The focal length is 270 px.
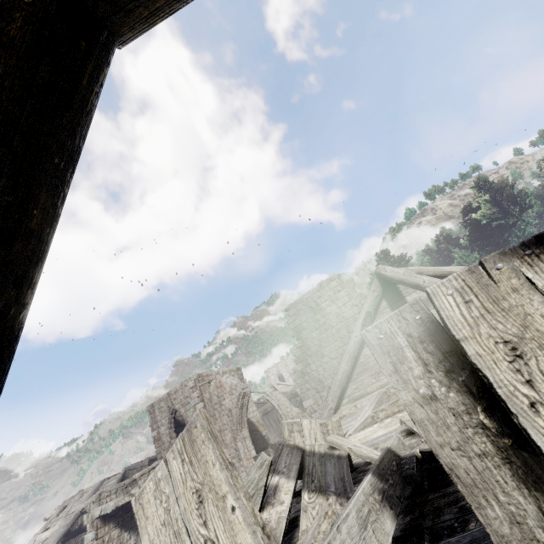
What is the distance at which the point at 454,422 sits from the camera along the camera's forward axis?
841 millimetres

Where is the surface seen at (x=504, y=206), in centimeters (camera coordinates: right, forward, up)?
(3349, 3919, 949)

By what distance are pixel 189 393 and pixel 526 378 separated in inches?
908

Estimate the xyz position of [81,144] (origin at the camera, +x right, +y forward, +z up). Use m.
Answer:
(-0.90, 1.29, 0.61)

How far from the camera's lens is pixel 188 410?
20469mm

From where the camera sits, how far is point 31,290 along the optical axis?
1.32 m

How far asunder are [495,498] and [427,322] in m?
0.50

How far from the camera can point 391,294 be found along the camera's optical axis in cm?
890

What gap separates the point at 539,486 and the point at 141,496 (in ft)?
4.70

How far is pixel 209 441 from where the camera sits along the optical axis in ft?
3.64

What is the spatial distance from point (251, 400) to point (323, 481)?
79.3ft

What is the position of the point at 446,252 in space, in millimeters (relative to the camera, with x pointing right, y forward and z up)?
(33534, 52219, 3672)

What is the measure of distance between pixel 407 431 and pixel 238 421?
714 inches

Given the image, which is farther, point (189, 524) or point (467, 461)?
point (189, 524)

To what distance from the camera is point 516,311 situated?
0.76 meters

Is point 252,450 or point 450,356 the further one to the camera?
point 252,450

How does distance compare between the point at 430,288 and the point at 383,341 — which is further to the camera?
the point at 383,341

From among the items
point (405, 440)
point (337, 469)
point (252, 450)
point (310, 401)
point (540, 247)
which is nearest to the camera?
point (540, 247)

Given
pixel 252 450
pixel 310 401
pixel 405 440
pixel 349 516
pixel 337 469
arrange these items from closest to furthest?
pixel 349 516, pixel 337 469, pixel 405 440, pixel 310 401, pixel 252 450

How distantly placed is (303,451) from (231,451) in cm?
1902

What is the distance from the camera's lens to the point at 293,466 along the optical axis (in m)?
2.46

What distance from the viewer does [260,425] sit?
2339 cm

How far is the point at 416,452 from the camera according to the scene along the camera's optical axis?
7.18ft
